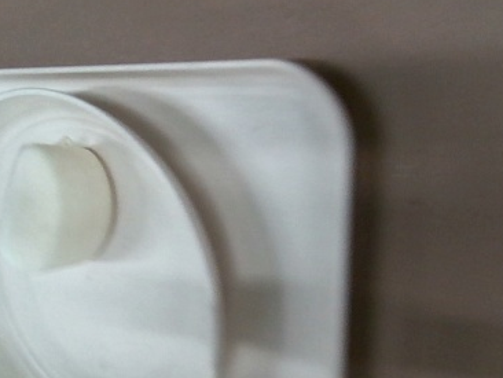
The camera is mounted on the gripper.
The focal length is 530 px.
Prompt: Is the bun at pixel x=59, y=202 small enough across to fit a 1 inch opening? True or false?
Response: false

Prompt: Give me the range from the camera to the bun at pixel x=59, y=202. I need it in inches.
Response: Its depth is about 9.6 inches.

